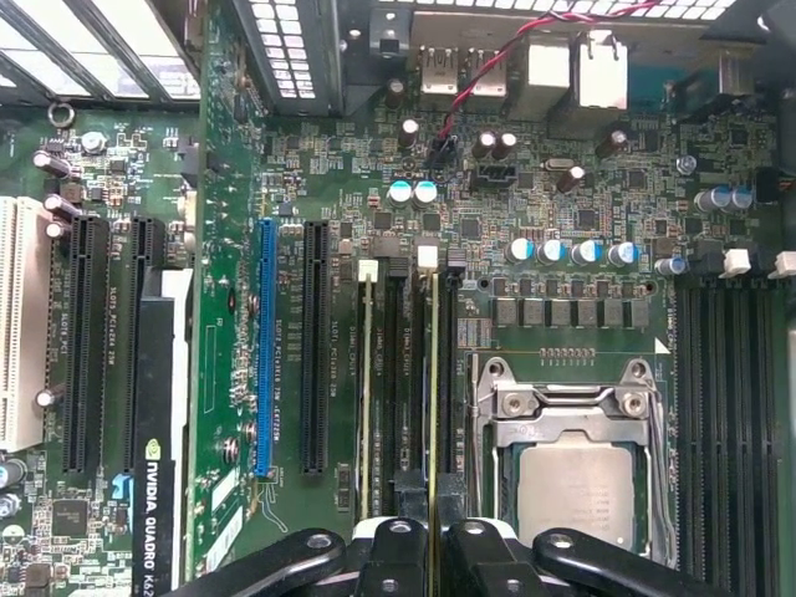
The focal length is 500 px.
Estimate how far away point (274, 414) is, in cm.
18.1
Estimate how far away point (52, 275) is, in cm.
17.7
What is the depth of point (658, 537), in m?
0.184
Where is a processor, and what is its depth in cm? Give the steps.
Position in the image: (575, 488)
Edges: (518, 487), (633, 491)
Apparent size = √((633 - 518)² + (491 - 487)²) = 115 px
Physical size ≈ 4.4 cm
Distance = focal length × physical size / apparent size = 500 × 4.4 / 115 = 19.1 cm
